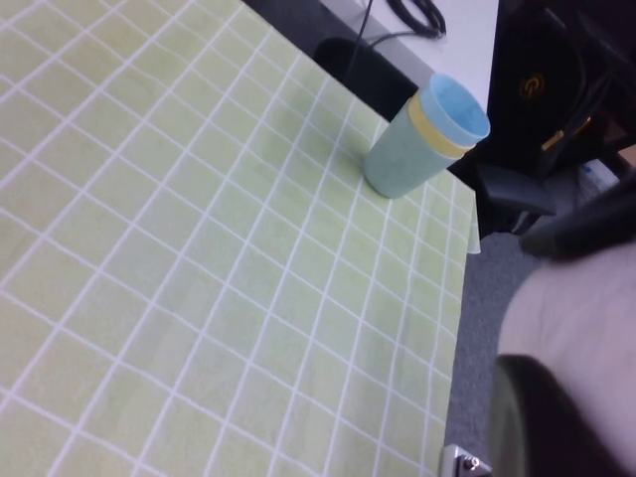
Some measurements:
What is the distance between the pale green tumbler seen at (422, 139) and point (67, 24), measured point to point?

0.302 m

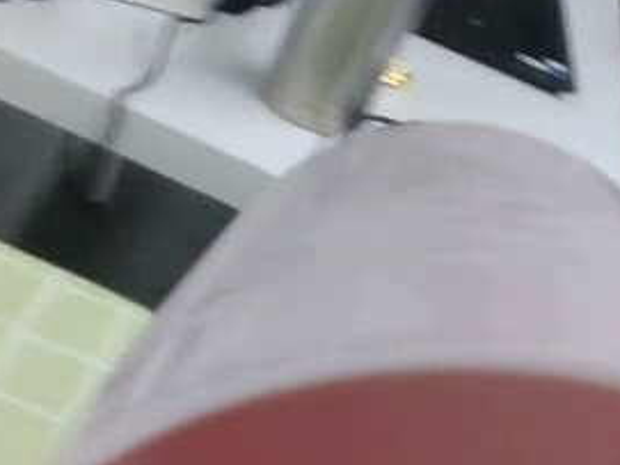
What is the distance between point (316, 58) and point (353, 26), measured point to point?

0.031 m

